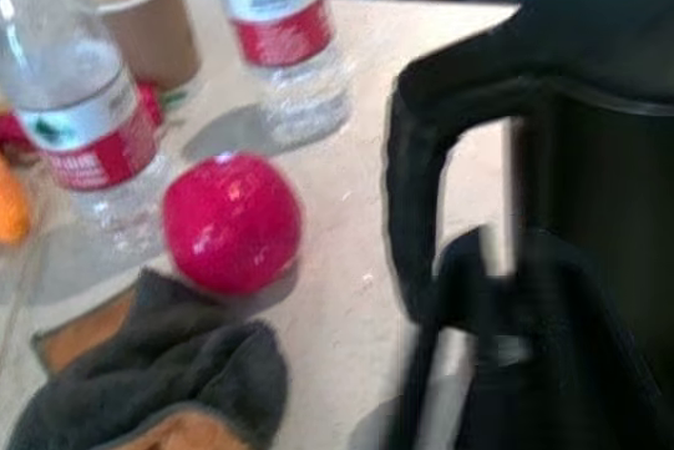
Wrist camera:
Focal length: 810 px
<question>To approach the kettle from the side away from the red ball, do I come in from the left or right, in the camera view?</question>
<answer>right</answer>
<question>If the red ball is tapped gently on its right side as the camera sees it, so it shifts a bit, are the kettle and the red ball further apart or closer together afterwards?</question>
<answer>further apart</answer>
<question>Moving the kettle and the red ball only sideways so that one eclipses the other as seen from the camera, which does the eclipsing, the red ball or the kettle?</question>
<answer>the kettle</answer>
